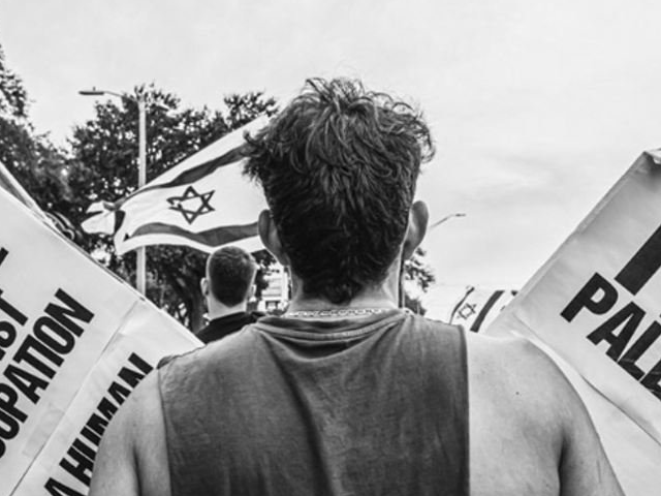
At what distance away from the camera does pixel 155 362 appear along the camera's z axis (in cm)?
201

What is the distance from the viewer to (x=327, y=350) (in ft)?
3.85

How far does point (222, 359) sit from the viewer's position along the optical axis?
1210 millimetres

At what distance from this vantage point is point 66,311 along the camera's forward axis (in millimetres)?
2052

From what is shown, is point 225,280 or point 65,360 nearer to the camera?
point 65,360

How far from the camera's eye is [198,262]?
2960 cm

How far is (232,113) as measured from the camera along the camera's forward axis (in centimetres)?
2933

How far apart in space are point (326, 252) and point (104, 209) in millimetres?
8003

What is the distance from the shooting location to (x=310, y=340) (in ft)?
3.90

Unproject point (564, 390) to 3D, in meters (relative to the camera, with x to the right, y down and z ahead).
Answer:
(0.42, 0.25, 1.22)

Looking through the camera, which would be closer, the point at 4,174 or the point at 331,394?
the point at 331,394

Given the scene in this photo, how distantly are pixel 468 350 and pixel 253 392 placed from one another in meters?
0.38

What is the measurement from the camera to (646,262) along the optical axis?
174 cm

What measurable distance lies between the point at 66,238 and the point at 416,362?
1420mm

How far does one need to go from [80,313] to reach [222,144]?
4.49 m

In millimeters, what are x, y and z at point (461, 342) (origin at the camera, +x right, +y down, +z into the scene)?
(231, 166, 1207)

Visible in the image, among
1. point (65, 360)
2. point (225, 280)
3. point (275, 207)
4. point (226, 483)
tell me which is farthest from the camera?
point (225, 280)

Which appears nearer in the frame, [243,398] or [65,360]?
[243,398]

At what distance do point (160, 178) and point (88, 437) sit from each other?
206 inches

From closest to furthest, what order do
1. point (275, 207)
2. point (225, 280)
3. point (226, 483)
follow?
point (226, 483) → point (275, 207) → point (225, 280)

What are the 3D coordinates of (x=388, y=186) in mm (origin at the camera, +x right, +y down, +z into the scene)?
(111, -115, 1287)

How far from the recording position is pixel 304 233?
1280 mm

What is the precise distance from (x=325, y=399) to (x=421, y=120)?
1.97 ft
